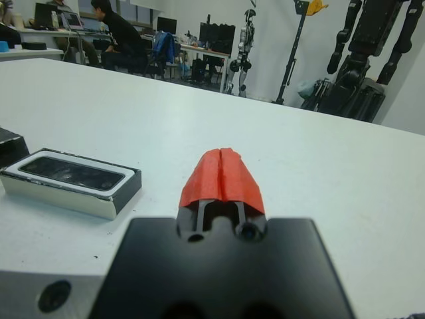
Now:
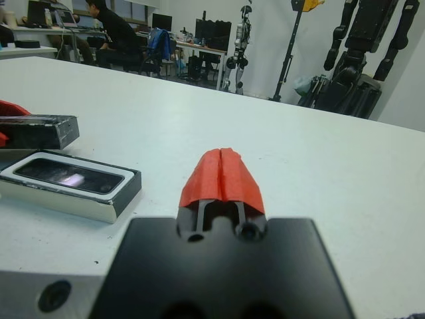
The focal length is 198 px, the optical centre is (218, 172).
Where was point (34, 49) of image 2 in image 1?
[41, 51]
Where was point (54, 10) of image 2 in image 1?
[60, 13]
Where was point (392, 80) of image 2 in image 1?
[395, 84]
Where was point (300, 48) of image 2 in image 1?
[303, 52]
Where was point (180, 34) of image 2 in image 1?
[184, 38]
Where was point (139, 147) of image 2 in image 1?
[141, 147]
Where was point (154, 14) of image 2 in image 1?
[159, 18]
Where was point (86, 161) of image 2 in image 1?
[89, 159]
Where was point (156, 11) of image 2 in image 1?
[161, 15]
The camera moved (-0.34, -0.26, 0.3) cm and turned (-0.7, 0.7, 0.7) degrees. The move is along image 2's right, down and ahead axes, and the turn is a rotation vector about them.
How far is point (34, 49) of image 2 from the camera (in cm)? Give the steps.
Match in image 1: (41, 51)
Lens distortion: too large to triangulate
Estimated depth ≈ 72.9 cm
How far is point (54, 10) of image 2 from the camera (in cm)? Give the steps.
Match in image 1: (60, 13)
Lens distortion: too large to triangulate
Estimated depth ≈ 160.0 cm
